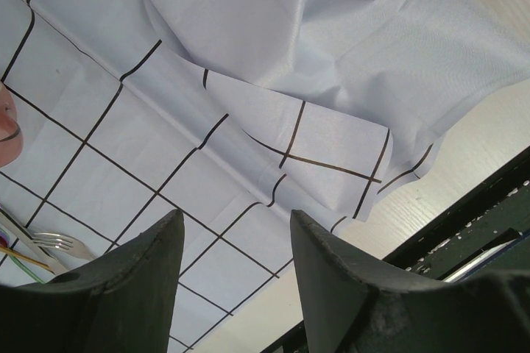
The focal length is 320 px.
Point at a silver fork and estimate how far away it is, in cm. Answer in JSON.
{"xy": [51, 240], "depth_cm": 34.1}
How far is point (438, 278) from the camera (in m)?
0.38
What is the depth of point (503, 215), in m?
0.34
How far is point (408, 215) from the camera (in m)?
0.34
